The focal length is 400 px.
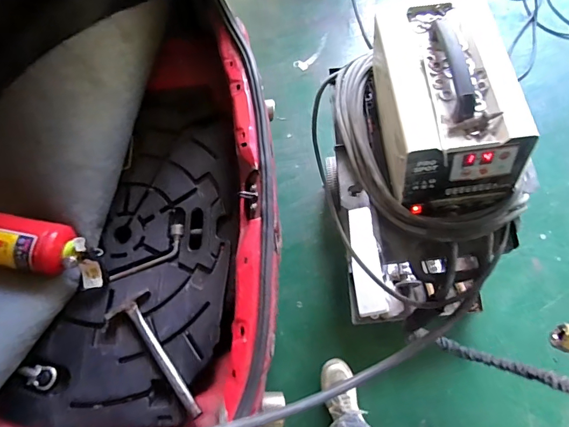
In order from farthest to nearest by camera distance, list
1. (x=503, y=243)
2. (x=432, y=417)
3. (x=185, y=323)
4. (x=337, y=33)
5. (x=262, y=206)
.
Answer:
(x=337, y=33), (x=432, y=417), (x=185, y=323), (x=262, y=206), (x=503, y=243)

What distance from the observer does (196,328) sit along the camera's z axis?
3.051 ft

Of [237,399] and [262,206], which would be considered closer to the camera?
[237,399]

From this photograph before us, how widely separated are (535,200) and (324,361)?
0.947 m

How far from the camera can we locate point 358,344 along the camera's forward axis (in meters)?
1.285

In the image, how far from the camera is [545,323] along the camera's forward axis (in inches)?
47.76

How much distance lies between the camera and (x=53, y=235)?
0.951m

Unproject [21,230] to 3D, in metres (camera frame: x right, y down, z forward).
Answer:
(-0.538, 0.032, 0.939)

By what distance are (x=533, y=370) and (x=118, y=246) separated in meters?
1.052

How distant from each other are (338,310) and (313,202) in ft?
1.389

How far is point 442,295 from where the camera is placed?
72.8cm

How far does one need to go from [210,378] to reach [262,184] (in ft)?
1.425

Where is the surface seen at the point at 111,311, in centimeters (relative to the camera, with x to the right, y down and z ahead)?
(-38.0, 22.0, 98.9)

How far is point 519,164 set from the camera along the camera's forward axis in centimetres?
62.1

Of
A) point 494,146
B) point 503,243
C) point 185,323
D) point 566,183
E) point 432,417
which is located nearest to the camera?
point 494,146

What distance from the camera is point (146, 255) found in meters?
1.037

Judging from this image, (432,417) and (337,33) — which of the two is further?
(337,33)

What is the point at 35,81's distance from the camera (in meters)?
0.974

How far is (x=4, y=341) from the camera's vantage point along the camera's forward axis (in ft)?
3.024

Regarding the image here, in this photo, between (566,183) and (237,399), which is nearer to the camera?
(237,399)

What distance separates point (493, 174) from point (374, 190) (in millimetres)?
217

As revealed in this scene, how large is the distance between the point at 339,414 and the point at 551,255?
883 millimetres

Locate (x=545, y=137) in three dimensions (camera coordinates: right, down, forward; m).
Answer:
(1.046, -0.306, 1.446)
